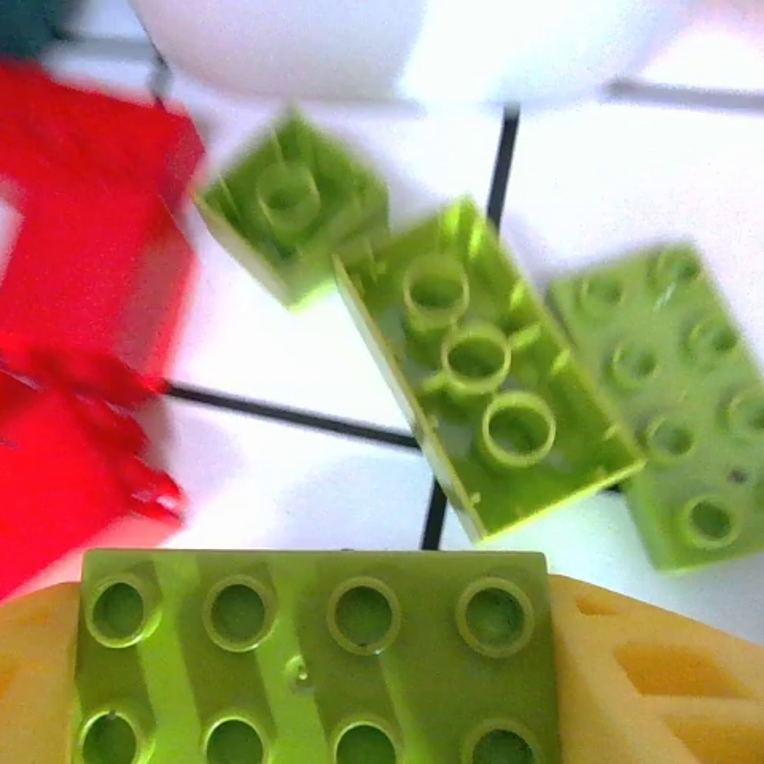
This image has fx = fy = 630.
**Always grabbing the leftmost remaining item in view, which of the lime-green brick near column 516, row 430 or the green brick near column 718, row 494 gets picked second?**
The green brick

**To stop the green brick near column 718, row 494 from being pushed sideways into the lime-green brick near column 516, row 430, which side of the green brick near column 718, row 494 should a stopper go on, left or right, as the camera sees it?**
Left

